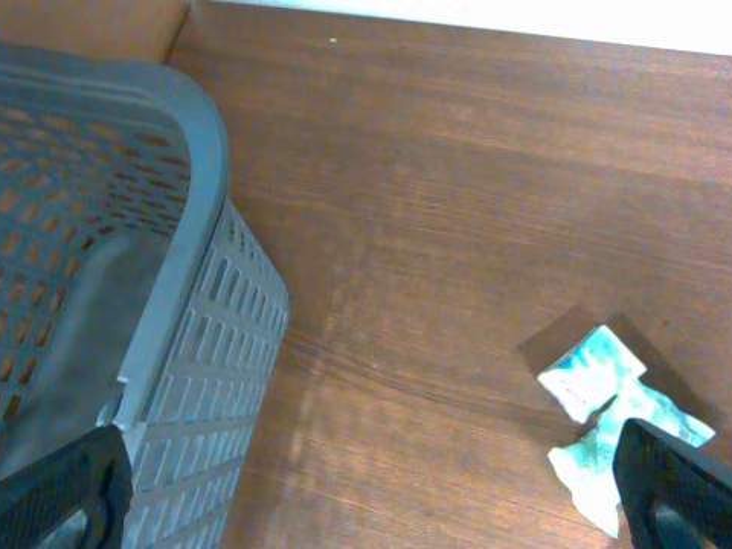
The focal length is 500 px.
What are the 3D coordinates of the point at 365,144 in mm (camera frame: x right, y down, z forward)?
(-1, -145, 550)

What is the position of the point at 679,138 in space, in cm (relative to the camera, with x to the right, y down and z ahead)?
(31.8, -13.9, 49.3)

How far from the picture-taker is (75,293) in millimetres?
530

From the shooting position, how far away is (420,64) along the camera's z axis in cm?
56.8

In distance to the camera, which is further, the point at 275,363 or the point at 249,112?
the point at 249,112

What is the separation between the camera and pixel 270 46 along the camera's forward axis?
61.1 cm

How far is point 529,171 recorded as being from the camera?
510 mm

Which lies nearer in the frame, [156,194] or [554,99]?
[156,194]

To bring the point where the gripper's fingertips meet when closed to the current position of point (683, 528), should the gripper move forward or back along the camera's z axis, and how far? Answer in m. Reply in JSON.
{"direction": "back", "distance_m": 0.022}

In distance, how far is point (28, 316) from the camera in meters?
0.480

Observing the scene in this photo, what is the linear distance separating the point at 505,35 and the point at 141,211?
43.8 cm

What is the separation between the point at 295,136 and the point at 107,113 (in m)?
0.291

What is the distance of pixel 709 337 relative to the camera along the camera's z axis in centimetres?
43.6

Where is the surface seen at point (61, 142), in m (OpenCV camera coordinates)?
(-0.218, -0.095, 0.356)

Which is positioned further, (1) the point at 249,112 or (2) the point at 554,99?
(1) the point at 249,112

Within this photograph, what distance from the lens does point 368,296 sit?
0.500m

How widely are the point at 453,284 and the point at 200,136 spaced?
1.011ft

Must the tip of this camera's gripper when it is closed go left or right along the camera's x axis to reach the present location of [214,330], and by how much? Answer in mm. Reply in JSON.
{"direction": "left", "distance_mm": 93}

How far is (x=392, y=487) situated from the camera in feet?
1.464

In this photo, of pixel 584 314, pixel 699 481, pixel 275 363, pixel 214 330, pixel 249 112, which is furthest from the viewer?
pixel 249 112

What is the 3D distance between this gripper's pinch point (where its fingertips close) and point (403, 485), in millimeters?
385

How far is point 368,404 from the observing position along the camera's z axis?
47.0cm

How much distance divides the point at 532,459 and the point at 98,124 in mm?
425

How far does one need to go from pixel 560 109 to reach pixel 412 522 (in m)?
0.439

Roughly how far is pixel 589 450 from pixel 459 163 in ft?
0.993

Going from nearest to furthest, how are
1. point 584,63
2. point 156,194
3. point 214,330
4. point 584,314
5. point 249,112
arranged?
point 214,330 < point 156,194 < point 584,314 < point 584,63 < point 249,112

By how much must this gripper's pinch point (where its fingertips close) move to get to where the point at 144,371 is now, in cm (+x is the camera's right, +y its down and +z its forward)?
(-9.5, 0.7, 11.6)
